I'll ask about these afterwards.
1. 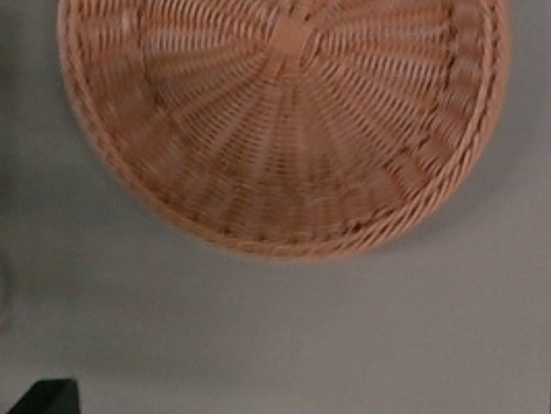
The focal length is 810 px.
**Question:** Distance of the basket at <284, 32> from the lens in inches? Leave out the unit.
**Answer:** 21.9

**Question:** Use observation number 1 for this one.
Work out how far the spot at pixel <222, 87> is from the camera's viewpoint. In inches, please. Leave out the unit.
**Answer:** 22.8

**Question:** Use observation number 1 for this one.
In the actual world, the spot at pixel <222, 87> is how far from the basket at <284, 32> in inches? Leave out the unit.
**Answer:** 2.4

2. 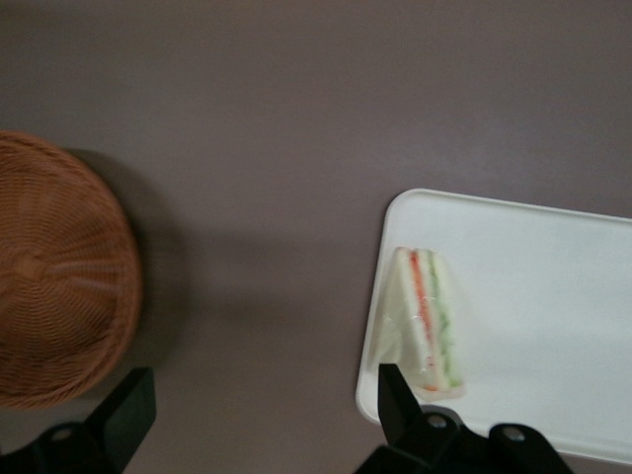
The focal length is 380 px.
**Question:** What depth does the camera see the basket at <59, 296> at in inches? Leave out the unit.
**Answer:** 17.3

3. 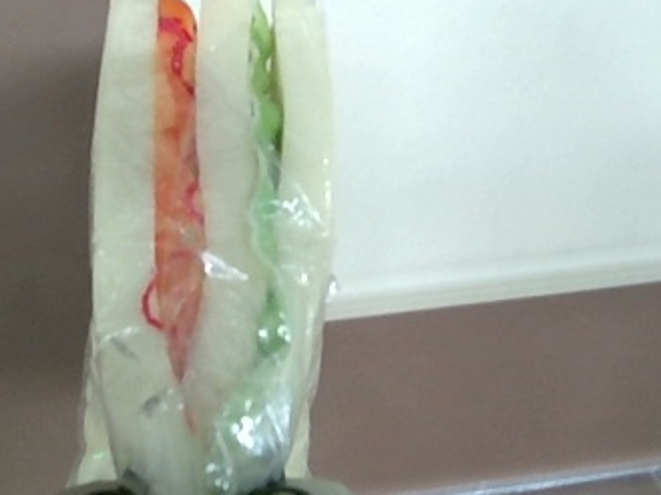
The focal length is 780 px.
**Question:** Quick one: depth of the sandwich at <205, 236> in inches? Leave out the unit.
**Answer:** 5.4

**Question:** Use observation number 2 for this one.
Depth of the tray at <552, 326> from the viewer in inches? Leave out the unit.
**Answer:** 16.6

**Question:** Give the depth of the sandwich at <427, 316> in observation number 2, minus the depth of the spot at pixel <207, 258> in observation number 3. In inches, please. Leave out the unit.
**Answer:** 10.6

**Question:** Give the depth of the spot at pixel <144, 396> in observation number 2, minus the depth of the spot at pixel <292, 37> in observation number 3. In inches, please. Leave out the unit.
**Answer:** -1.0

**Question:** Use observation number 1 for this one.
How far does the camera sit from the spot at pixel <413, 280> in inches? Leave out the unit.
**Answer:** 24.0

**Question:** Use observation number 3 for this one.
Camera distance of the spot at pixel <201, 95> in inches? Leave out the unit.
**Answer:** 5.8

